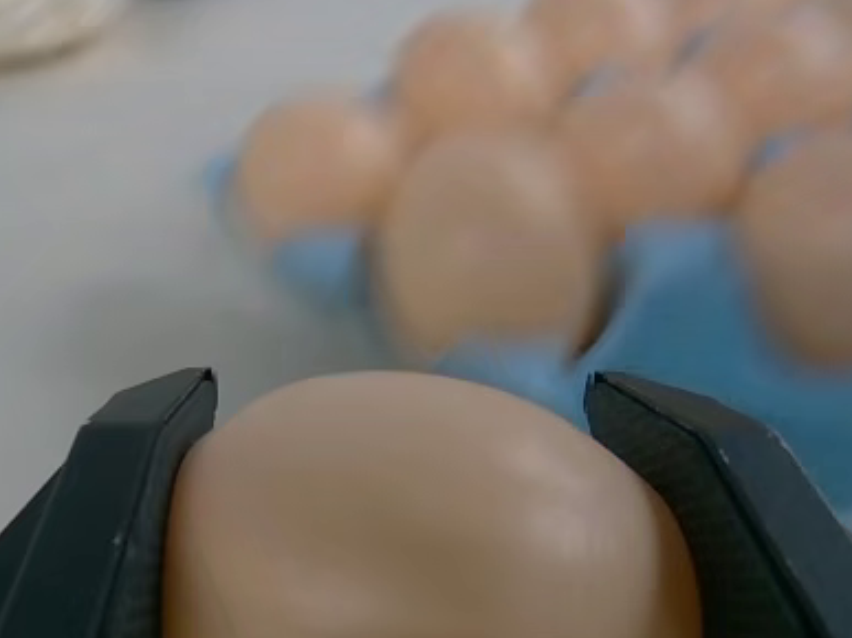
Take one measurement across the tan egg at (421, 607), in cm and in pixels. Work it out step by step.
True size ~ 4.3 cm
Endpoints: (164, 607), (698, 607)
Size in pixels = 698 - 164 = 534 px
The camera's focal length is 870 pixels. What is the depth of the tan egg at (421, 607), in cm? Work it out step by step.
Depth = focal length * true size / size in pixels = 870 * 4.3 / 534 = 7.0 cm
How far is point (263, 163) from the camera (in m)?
0.17
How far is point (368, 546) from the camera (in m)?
0.07
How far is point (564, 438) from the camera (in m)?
0.08
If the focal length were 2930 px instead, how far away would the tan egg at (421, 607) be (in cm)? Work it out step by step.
Depth = focal length * true size / size in pixels = 2930 * 4.3 / 534 = 23.6 cm
